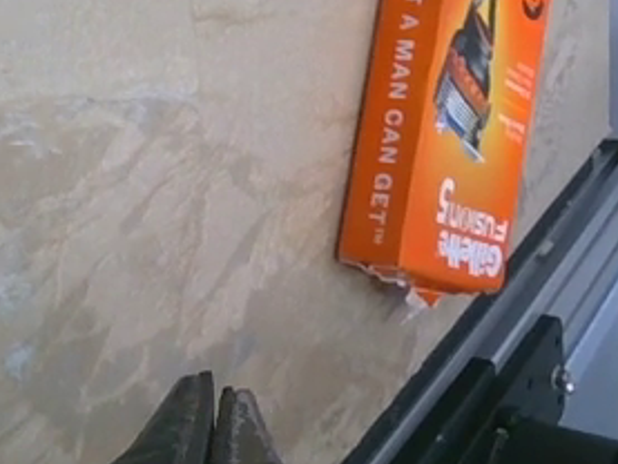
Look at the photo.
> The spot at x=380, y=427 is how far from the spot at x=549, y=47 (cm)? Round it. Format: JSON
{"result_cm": 22}
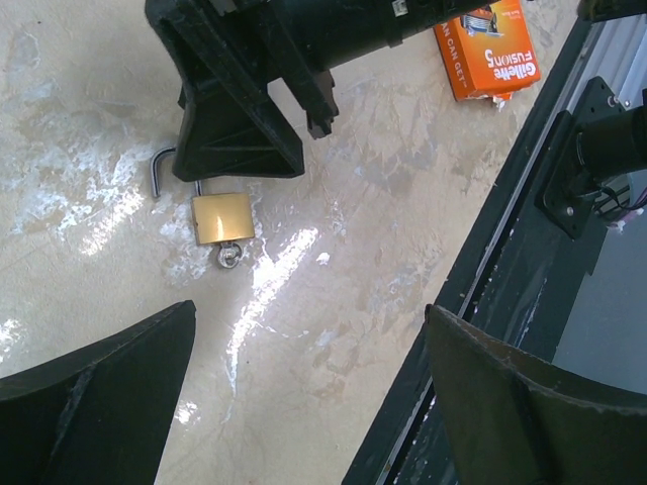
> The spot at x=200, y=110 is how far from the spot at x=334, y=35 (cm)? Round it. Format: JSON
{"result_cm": 7}
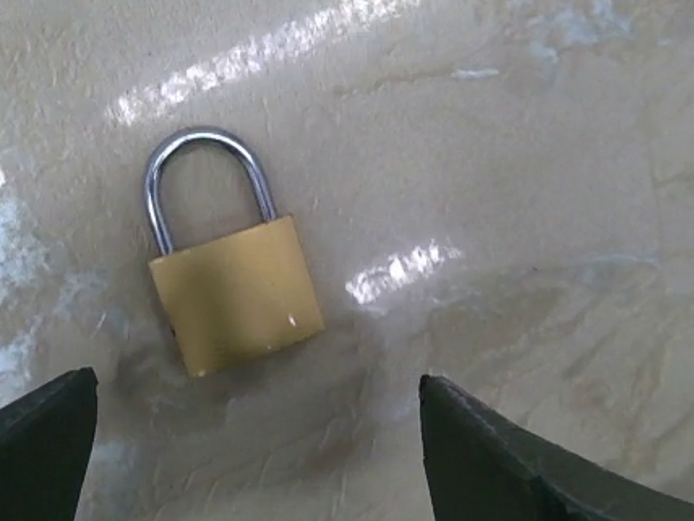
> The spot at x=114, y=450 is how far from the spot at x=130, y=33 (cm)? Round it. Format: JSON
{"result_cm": 11}
